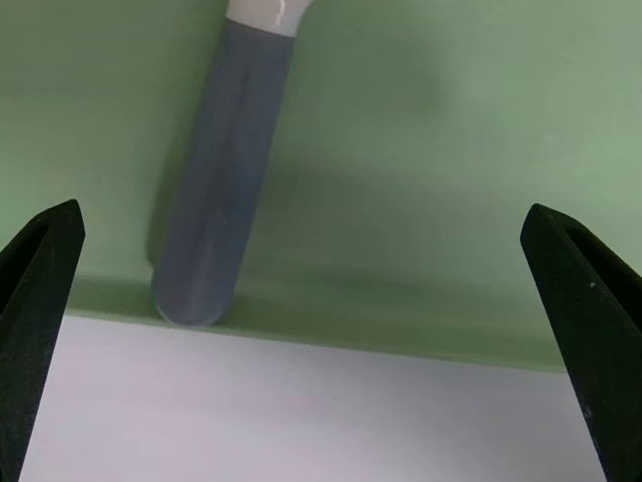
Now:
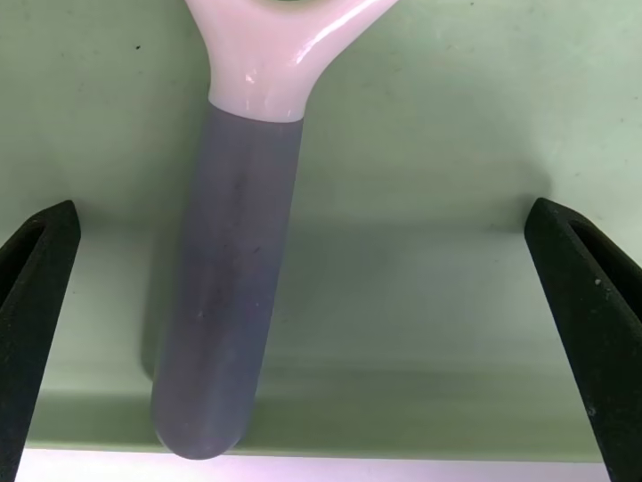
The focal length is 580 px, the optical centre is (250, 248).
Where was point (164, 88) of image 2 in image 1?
[192, 11]
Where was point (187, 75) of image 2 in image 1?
[211, 2]
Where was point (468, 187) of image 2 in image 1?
[419, 115]
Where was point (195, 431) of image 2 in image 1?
[185, 304]
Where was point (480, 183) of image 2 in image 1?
[428, 112]
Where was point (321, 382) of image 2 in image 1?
[293, 283]
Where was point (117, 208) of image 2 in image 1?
[144, 108]
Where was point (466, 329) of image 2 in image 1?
[413, 242]
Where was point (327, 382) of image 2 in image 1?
[297, 284]
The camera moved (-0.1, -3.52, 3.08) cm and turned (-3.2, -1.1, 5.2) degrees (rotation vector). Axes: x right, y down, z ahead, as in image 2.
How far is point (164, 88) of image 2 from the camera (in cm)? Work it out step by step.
Same point in image 1: (192, 11)
Lens distortion: small
Without the rotation = (192, 11) rotated by (3.2, 1.1, -5.2) degrees = (179, -21)
Shift in y = -21 − 88 = -109 px
Pixels from centre = -21 − 248 = -269 px
Depth = (focal length × move down − pixels from centre × move ahead) ÷ shift = (580 × (-3.52) − (-269) × 3.08) ÷ (-109) = (-2041.6 − (-828.52)) ÷ (-109) = -1213.08 ÷ (-109) = 11.1 cm
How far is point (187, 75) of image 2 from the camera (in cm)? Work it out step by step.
Same point in image 1: (211, 2)
Lens distortion: small
Without the rotation = (211, 2) rotated by (3.2, 1.1, -5.2) degrees = (197, -33)
Shift in y = -33 − 75 = -108 px
Pixels from centre = -33 − 248 = -281 px
Depth = (focal length × move down − pixels from centre × move ahead) ÷ shift = (580 × (-3.52) − (-281) × 3.08) ÷ (-108) = (-2041.6 − (-865.48)) ÷ (-108) = -1176.12 ÷ (-108) = 10.9 cm
